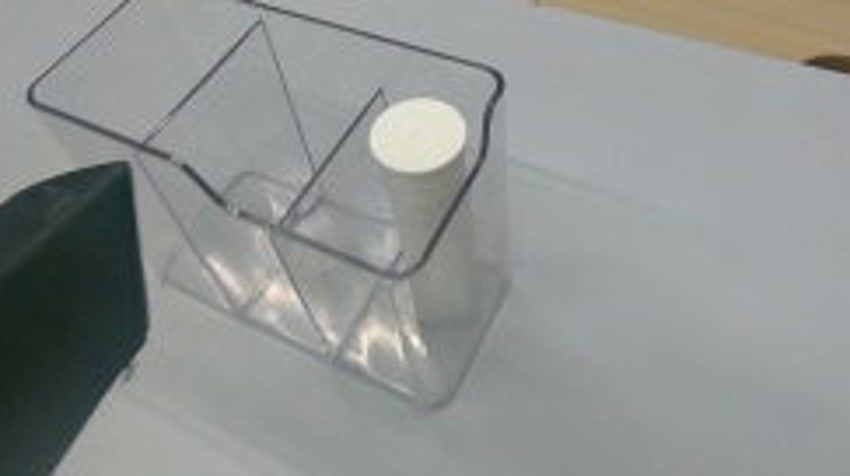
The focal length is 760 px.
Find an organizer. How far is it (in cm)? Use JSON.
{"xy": [239, 92], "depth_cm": 23.9}
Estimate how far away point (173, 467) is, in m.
0.241
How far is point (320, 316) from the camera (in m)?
0.220
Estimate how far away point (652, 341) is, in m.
0.255
